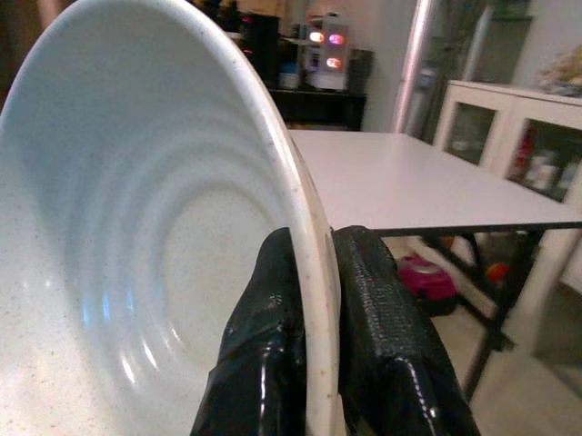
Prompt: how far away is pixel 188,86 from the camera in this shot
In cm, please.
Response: It's roughly 9.9 cm from the lens.

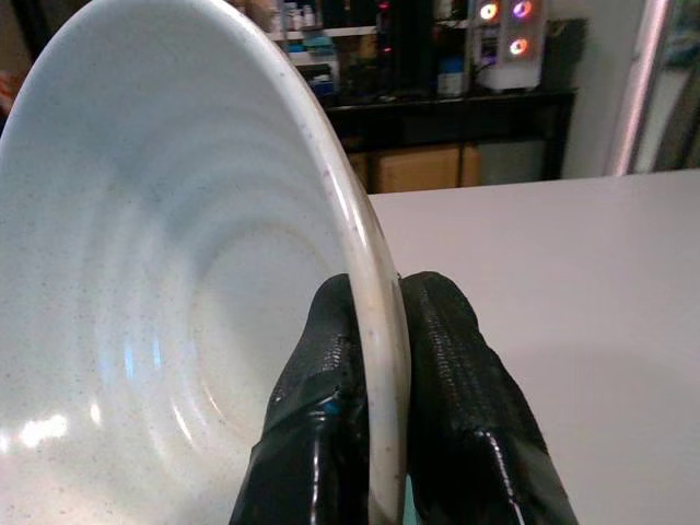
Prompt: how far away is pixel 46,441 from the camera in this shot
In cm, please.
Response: It's roughly 14.2 cm from the lens.

